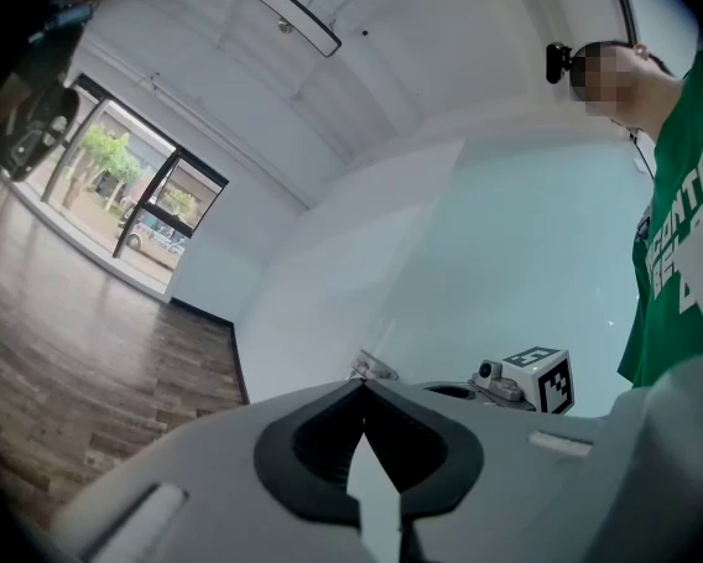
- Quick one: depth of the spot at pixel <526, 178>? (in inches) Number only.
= 19.3
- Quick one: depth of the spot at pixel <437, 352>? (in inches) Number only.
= 18.2
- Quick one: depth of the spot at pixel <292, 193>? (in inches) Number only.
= 97.8
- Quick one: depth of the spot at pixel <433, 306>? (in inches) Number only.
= 21.3
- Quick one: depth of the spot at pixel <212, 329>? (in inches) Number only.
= 88.8
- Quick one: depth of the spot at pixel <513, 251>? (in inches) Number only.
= 17.1
